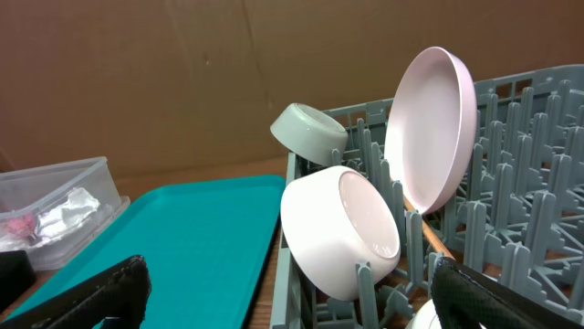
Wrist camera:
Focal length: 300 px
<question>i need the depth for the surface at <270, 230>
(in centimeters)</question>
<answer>40.3</answer>
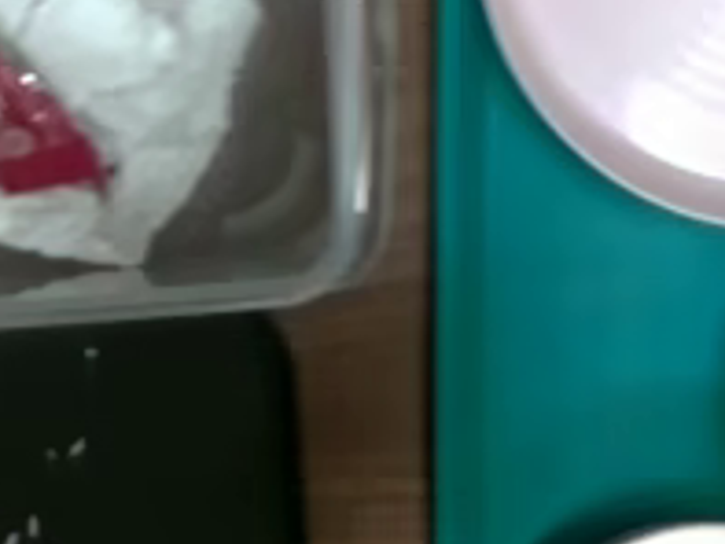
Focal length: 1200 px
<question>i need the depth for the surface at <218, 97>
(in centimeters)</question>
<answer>36.8</answer>
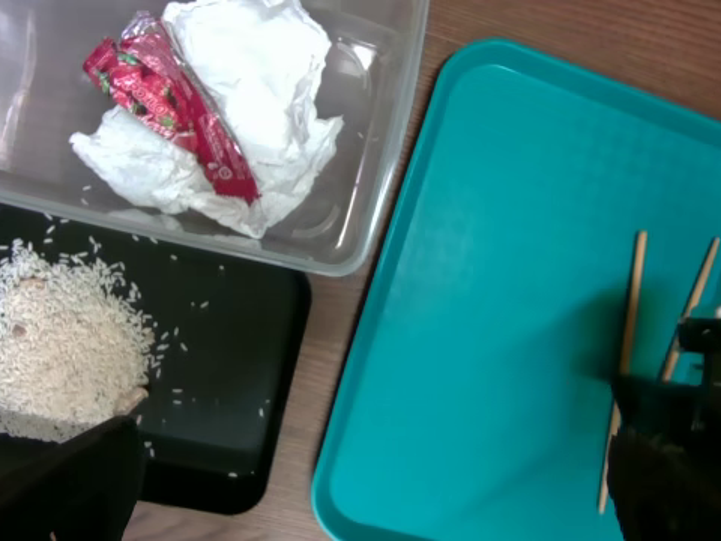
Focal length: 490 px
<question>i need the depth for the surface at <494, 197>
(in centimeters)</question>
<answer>38.8</answer>
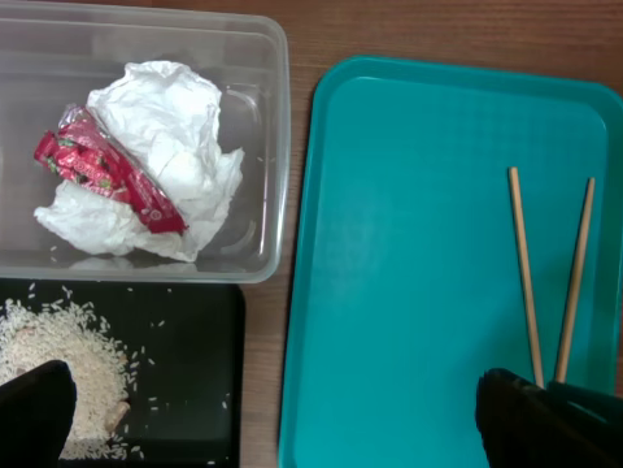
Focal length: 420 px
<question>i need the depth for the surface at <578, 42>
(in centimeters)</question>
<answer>43.0</answer>
